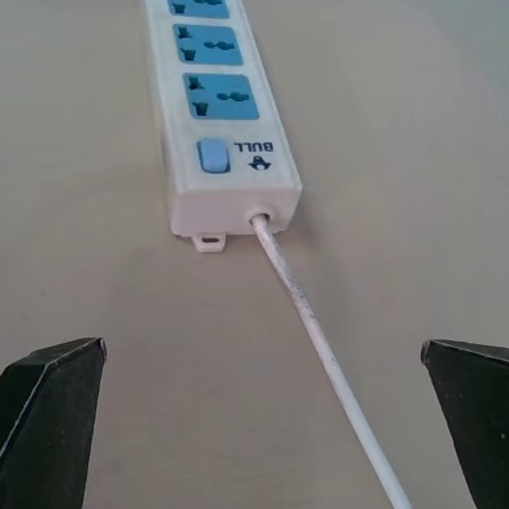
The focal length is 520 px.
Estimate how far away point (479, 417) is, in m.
0.084
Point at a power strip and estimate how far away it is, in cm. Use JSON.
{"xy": [232, 172], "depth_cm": 22.3}
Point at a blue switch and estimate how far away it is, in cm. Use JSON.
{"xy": [211, 147], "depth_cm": 22.4}
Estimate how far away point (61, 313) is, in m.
0.223
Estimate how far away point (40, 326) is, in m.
0.218
